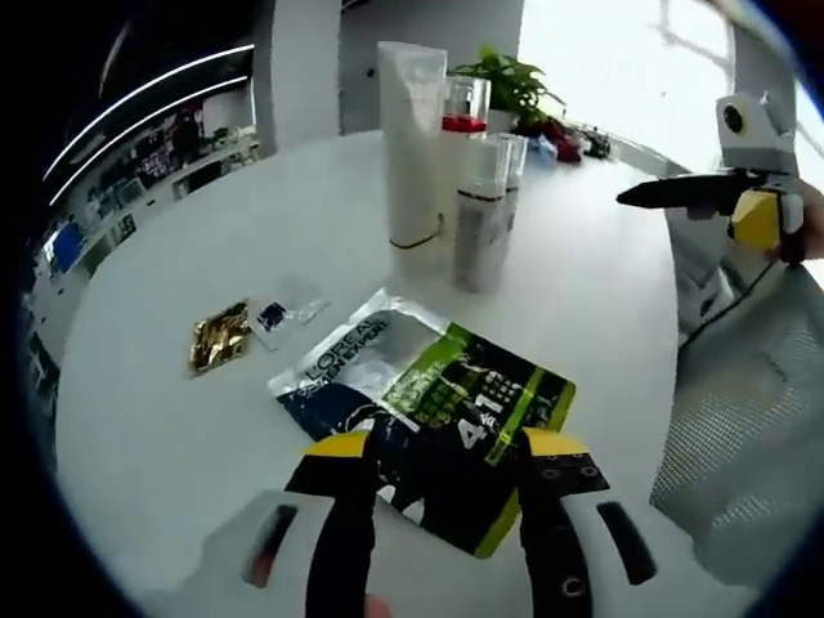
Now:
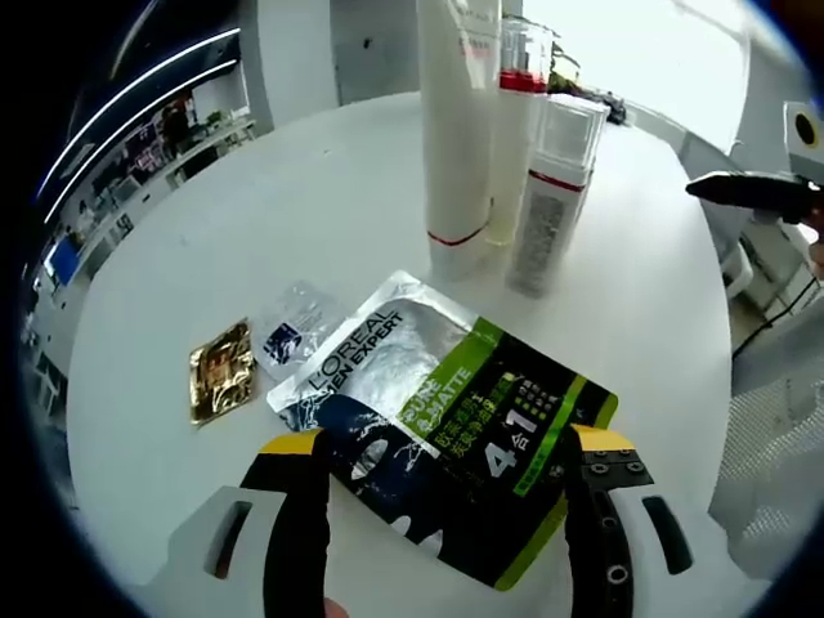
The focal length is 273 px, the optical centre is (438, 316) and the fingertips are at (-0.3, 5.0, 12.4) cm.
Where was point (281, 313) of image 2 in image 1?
[273, 294]
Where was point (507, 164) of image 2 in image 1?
[451, 186]
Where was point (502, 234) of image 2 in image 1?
[449, 242]
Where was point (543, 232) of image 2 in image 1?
[472, 234]
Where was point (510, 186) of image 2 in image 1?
[454, 203]
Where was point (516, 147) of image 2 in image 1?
[458, 174]
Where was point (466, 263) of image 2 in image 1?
[421, 265]
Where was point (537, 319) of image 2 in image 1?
[488, 314]
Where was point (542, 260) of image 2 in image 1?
[473, 260]
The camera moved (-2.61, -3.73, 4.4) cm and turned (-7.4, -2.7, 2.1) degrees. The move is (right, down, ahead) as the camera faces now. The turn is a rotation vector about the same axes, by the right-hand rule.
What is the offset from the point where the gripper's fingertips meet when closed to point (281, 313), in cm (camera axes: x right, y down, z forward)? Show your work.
Match in image 1: (273, 294)
Lens distortion: large, but it has little effect on this depth
Corrected for the turn = (273, 294) rotated by (7.4, 2.7, -2.1) degrees = (286, 265)
Parallax in y = 265 − 313 = -48 px
Pixels from centre = 265 − 316 = -51 px
Depth = (focal length × move down − pixels from centre × move ahead) ÷ parallax = (273 × (-3.73) − (-51) × 4.4) ÷ (-48) = (-1018.29 − (-224.4)) ÷ (-48) = -793.89 ÷ (-48) = 16.5 cm
Right of the camera ≈ -10.8 cm
Down from the camera ≈ -0.2 cm
From the fingertips = (right, down, depth) − fingertips = (-10.8, -0.2, 16.5) − (-0.3, 5.0, 12.4) = (-10.5, -5.2, 4.1) cm
Between the fingers? no
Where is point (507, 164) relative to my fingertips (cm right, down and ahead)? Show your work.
Match in image 1: (451, 186)
Lens distortion: too large to triangulate
Estimated depth ≈ 14.8 cm
Right of the camera ≈ 4.3 cm
Down from the camera ≈ -9.6 cm
From the fingertips = (right, down, depth) − fingertips = (4.3, -9.6, 14.8) − (-0.3, 5.0, 12.4) = (4.6, -14.6, 2.4) cm
Between the fingers? no
